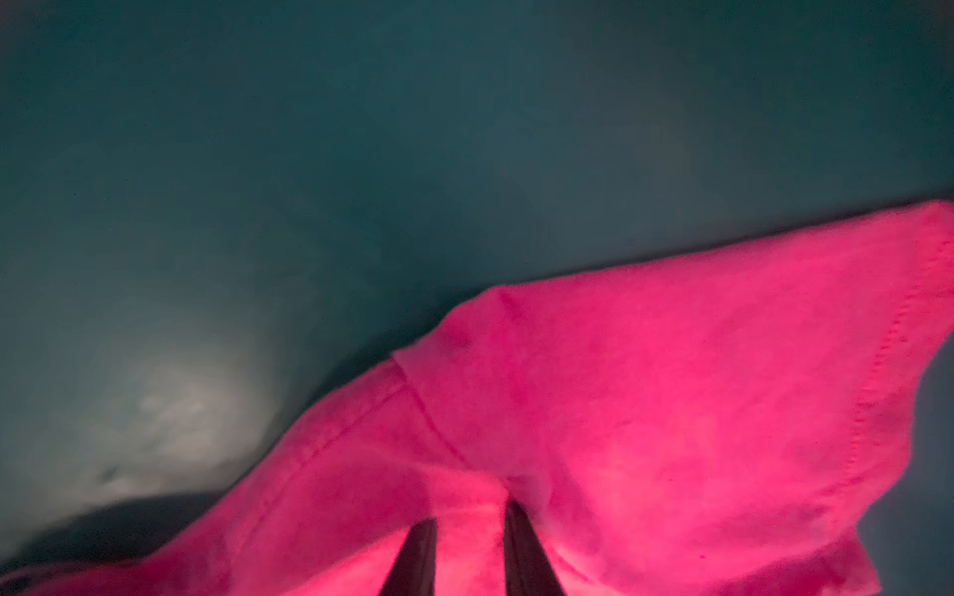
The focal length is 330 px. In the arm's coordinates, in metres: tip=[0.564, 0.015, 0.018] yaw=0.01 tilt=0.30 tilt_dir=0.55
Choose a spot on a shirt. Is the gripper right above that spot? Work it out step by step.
Shirt: pixel (671, 388)
Going straight down, the gripper lands at: (466, 498)
Offset right in the picture: about 0.066 m
Offset up in the picture: about 0.025 m
Picture right, in the arm's axes = (cos(yaw), sin(yaw)) = (cos(0.01), sin(0.01)) = (1.000, 0.010)
Picture up, in the arm's axes = (-sin(yaw), cos(yaw)) = (-0.010, 1.000)
Move = offset right * picture right + offset up * picture up = 0.066 * (1.000, 0.010) + 0.025 * (-0.010, 1.000) = (0.066, 0.026) m
New position = tip + move = (0.564, 0.015) + (0.066, 0.026) = (0.630, 0.041) m
Length of the move = sqrt(0.066^2 + 0.026^2) = 0.071 m
Lined up (within 0.02 m)? 0.071 >= 0.02, so no
